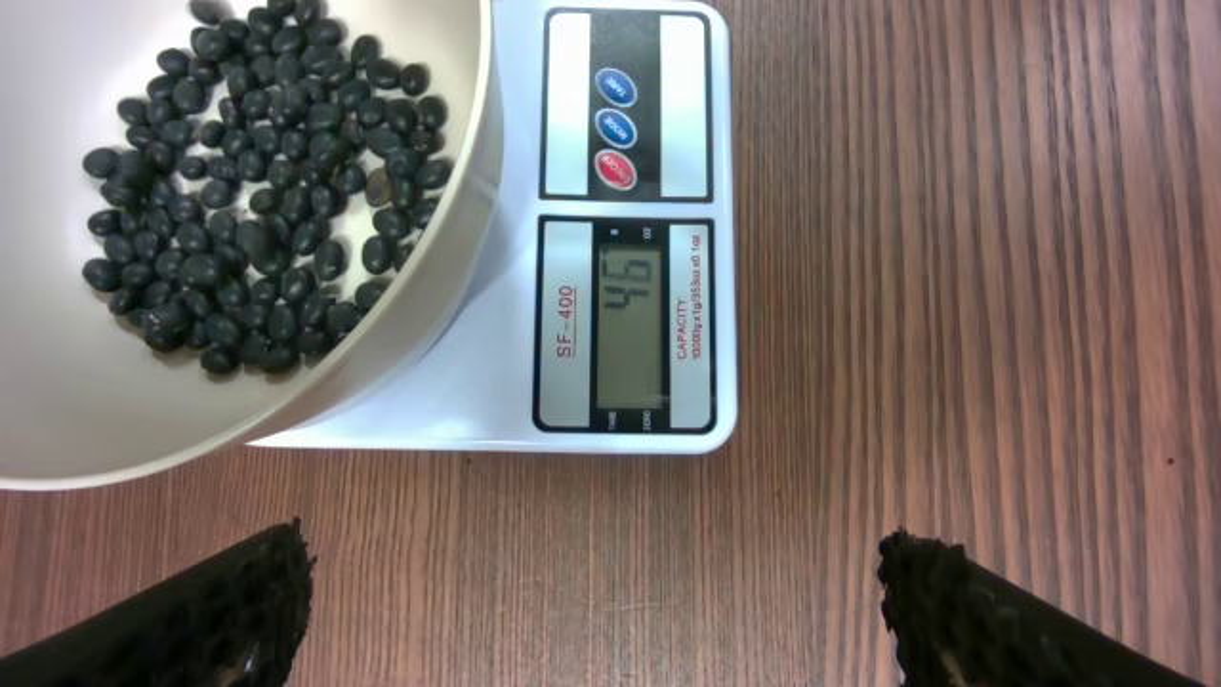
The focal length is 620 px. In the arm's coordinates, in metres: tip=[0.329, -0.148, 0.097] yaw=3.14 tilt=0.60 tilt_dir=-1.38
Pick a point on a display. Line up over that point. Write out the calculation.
Display: at (630, 270)
Spot straight below the gripper: (653, 493)
Offset right in the image ≈ -0.006 m
Offset up in the image ≈ 0.071 m
Image right, in the arm's axes = (cos(yaw), sin(yaw)) = (cos(3.14), sin(3.14)) = (-1.000, 0.002)
Image up, in the arm's axes = (-sin(yaw), cos(yaw)) = (-0.002, -1.000)
Move = offset right · image right + offset up · image up = -0.006 · (-1.000, 0.002) + 0.071 · (-0.002, -1.000) = (0.006, -0.071) m
Goal = tip + move = (0.329, -0.148) + (0.006, -0.071) = (0.335, -0.219) m
Distance to move = √(0.006² + (-0.071)²) = 0.071 m
Lined up already (within 0.02 m)? 0.071 ≥ 0.02, so no
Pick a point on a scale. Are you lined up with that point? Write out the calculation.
Scale: at (579, 363)
Spot straight below the gripper: (653, 493)
Offset right in the image ≈ -0.021 m
Offset up in the image ≈ 0.041 m
Image right, in the arm's axes = (cos(yaw), sin(yaw)) = (cos(3.14), sin(3.14)) = (-1.000, 0.002)
Image up, in the arm's axes = (-sin(yaw), cos(yaw)) = (-0.002, -1.000)
Move = offset right · image right + offset up · image up = -0.021 · (-1.000, 0.002) + 0.041 · (-0.002, -1.000) = (0.021, -0.041) m
Goal = tip + move = (0.329, -0.148) + (0.021, -0.041) = (0.350, -0.189) m
Distance to move = √(0.021² + (-0.041)²) = 0.046 m
Lined up (within 0.02 m)? 0.046 ≥ 0.02, so no
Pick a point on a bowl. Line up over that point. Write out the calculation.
Bowl: at (117, 409)
Spot straight below the gripper: (653, 493)
Offset right in the image ≈ -0.136 m
Offset up in the image ≈ 0.026 m
Image right, in the arm's axes = (cos(yaw), sin(yaw)) = (cos(3.14), sin(3.14)) = (-1.000, 0.002)
Image up, in the arm's axes = (-sin(yaw), cos(yaw)) = (-0.002, -1.000)
Move = offset right · image right + offset up · image up = -0.136 · (-1.000, 0.002) + 0.026 · (-0.002, -1.000) = (0.136, -0.026) m
Goal = tip + move = (0.329, -0.148) + (0.136, -0.026) = (0.465, -0.174) m
Distance to move = √(0.136² + (-0.026)²) = 0.138 m
Lined up already (within 0.02 m)? 0.138 ≥ 0.02, so no
